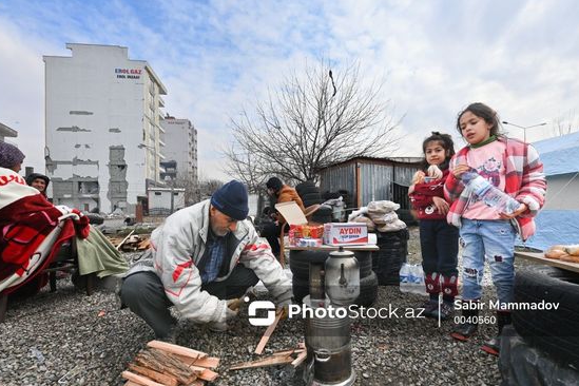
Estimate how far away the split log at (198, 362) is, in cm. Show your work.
Opposite edges: (174, 355), (219, 361)
Real size ≈ 26.8 cm
Apparent size = √((219 − 174)² + (361 − 355)²) = 45 px
Focal length ≈ 330 px
Distance = focal length × real size / apparent size = 330 × 26.8 / 45 = 196.5 cm
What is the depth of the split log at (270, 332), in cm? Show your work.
Opposite edges: (281, 310), (256, 354)
Real size ≈ 38.4 cm
Apparent size = √((281 − 256)² + (354 − 310)²) = 51 px
Distance = focal length × real size / apparent size = 330 × 38.4 / 51 = 248.5 cm
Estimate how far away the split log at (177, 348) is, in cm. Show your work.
Opposite edges: (148, 342), (205, 356)
Real size ≈ 35.5 cm
Apparent size = √((205 − 148)² + (356 − 342)²) = 59 px
Distance = focal length × real size / apparent size = 330 × 35.5 / 59 = 198.6 cm
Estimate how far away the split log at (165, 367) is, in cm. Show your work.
Opposite edges: (138, 352), (196, 379)
Real size ≈ 35.9 cm
Apparent size = √((196 − 138)² + (379 − 352)²) = 64 px
Distance = focal length × real size / apparent size = 330 × 35.9 / 64 = 185.1 cm
